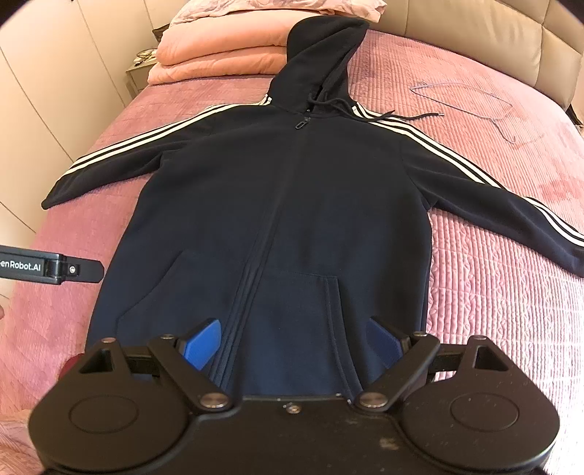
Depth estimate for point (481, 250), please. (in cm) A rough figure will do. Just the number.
34
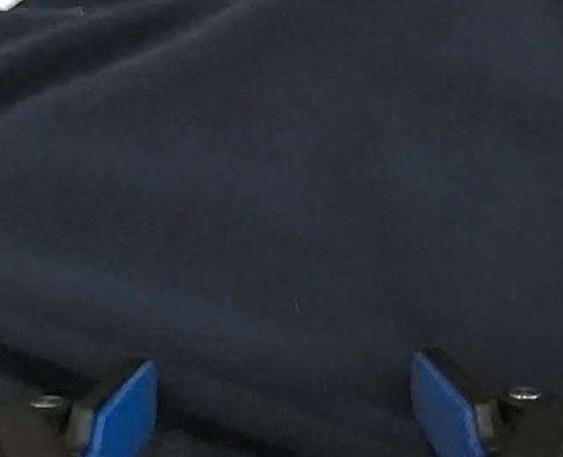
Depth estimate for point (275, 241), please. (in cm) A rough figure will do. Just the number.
16
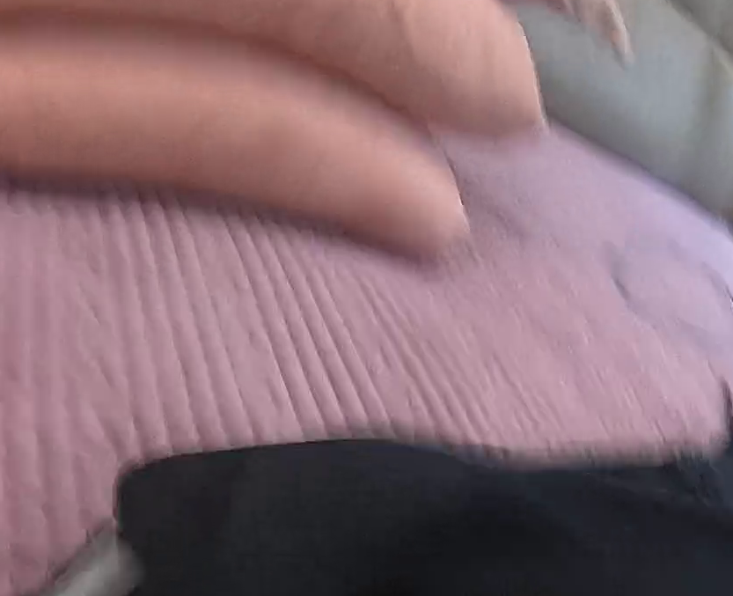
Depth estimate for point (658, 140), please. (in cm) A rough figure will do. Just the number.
119
